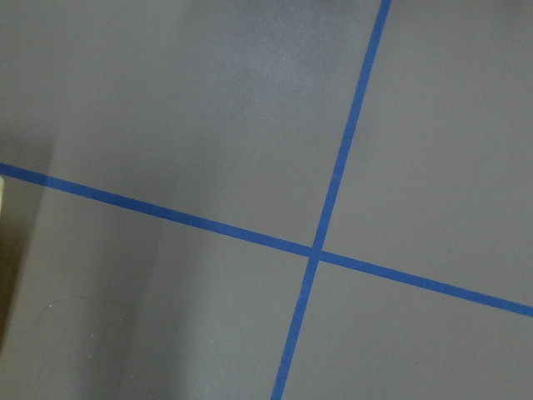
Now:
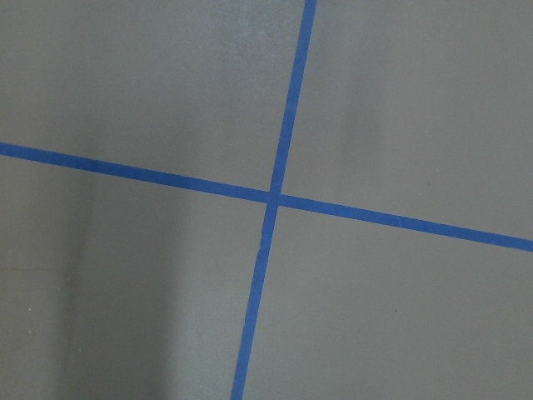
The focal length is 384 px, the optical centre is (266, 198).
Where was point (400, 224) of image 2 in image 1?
[424, 286]
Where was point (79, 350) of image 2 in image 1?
[132, 377]
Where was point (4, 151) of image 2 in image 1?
[89, 194]
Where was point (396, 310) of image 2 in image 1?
[415, 363]
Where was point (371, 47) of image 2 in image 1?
[407, 131]
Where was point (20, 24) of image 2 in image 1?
[115, 88]
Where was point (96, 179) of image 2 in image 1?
[164, 224]
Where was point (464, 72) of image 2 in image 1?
[485, 157]
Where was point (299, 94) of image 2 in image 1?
[344, 165]
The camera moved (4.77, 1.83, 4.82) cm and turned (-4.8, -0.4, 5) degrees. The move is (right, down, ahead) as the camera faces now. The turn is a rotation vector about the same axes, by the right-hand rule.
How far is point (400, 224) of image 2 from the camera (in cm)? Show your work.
Match in image 1: (424, 286)
Lens distortion: small
Corrected for the turn = (424, 286) rotated by (4.8, 0.4, -5) degrees = (431, 239)
Shift in x = 431 - 400 = 31 px
Pixels from centre = 431 - 266 = 165 px
Depth = (focal length * move right - pixels from centre * move ahead) / shift = (384 * 4.77 - 165 * 4.82) / 31 = (1831.68 - 795.3) / 31 = 1036.38 / 31 = 33.4 cm
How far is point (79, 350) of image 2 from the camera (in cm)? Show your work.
Match in image 1: (132, 377)
Lens distortion: small
Corrected for the turn = (132, 377) rotated by (4.8, 0.4, -5) degrees = (154, 349)
Shift in x = 154 - 79 = 75 px
Pixels from centre = 154 - 266 = -112 px
Depth = (focal length * move right - pixels from centre * move ahead) / shift = (384 * 4.77 - (-112) * 4.82) / 75 = (1831.68 - (-539.84)) / 75 = 2371.52 / 75 = 31.6 cm
